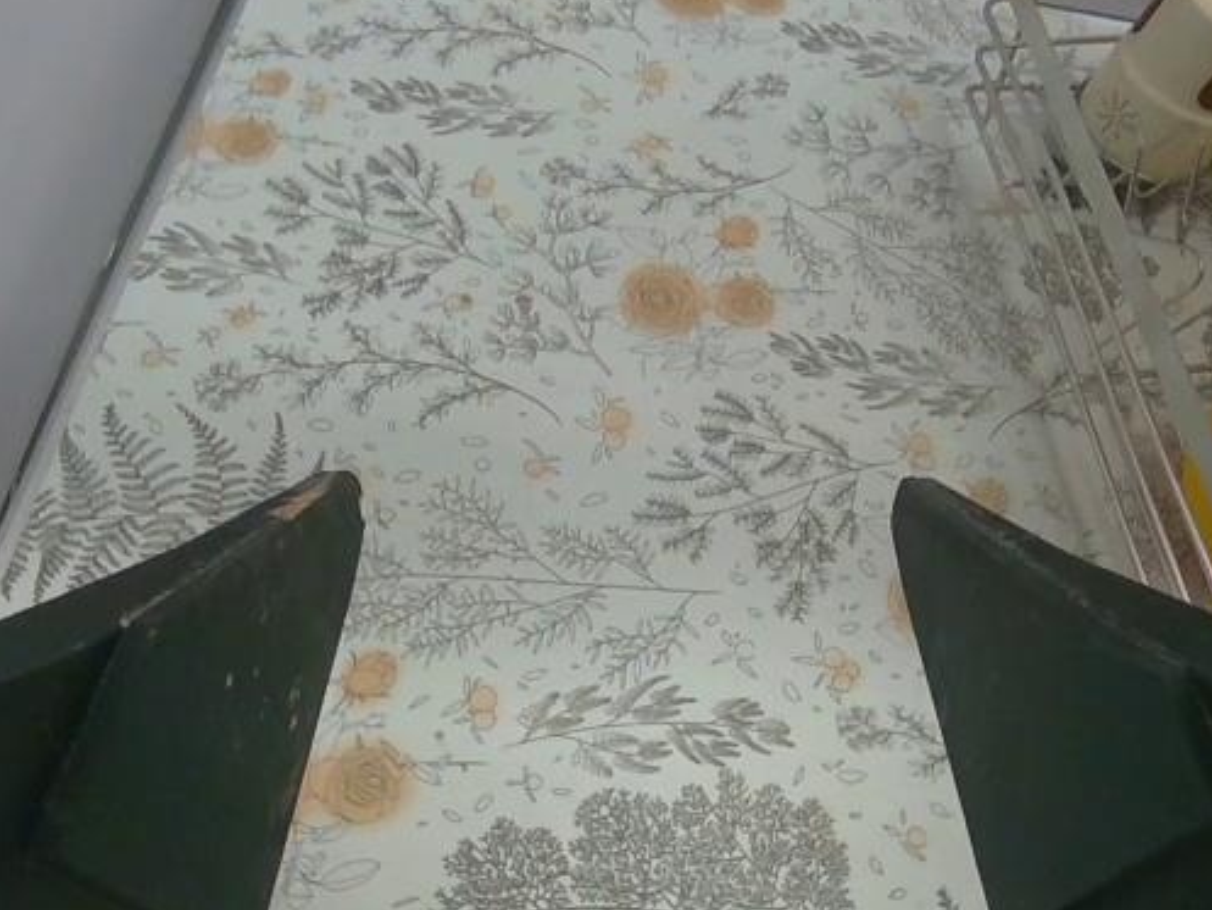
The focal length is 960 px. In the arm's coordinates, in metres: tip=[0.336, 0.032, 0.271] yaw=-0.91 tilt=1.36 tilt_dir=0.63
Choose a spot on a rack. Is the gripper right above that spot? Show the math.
Rack: pixel (1159, 342)
Where the gripper would land: (562, 726)
Error right in the picture ≈ 0.207 m
Error up in the picture ≈ 0.120 m
Picture right, in the arm's axes = (cos(yaw), sin(yaw)) = (cos(-0.91), sin(-0.91)) = (0.614, -0.790)
Picture up, in the arm's axes = (-sin(yaw), cos(yaw)) = (0.790, 0.614)
Move = error right × picture right + error up × picture up = 0.207 × (0.614, -0.790) + 0.120 × (0.790, 0.614) = (0.222, -0.090) m
Goal = tip + move = (0.336, 0.032) + (0.222, -0.090) = (0.558, -0.058) m
Distance to move = √(0.222² + (-0.090)²) = 0.240 m
Lined up (within 0.02 m)? 0.240 ≥ 0.02, so no
